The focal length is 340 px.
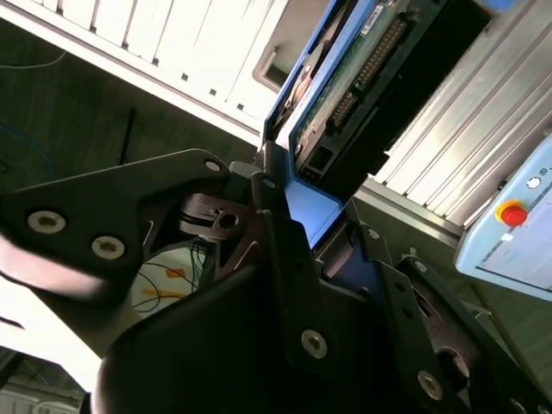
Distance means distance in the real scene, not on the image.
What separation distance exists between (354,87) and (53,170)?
1.662 metres

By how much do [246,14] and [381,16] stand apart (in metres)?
0.334

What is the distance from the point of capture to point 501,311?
1785 millimetres

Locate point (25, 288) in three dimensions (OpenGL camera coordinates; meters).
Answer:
(-0.047, -0.016, -0.064)

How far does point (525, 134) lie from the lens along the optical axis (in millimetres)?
463

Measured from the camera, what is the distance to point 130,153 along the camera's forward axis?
1.392 m

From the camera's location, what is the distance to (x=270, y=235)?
3.49 inches

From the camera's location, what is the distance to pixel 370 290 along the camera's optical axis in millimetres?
98

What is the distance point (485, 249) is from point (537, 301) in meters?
1.659

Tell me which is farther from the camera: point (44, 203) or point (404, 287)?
point (404, 287)

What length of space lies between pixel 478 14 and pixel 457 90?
392 mm

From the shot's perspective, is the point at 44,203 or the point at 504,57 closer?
the point at 44,203

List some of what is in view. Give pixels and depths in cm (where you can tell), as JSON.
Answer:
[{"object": "table slats", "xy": [172, 42], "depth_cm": 41.8}, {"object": "disk", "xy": [302, 84]}]

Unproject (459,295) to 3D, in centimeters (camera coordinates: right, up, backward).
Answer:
(91.5, -44.9, -168.0)

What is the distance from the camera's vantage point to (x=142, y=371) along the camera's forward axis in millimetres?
54

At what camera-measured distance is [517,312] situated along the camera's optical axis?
178.4 cm

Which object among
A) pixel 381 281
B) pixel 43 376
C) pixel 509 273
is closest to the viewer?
pixel 381 281

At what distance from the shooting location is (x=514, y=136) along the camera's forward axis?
1.522 ft
